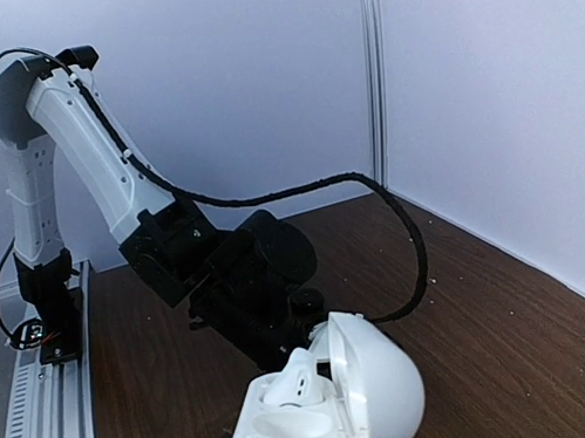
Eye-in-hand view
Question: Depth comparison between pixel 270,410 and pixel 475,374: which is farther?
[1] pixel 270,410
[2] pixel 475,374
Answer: 2

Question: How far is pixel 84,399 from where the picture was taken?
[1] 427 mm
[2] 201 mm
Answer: 1

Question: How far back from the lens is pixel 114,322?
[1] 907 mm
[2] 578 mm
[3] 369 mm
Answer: 2

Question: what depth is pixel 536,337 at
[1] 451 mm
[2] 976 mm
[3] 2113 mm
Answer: 1

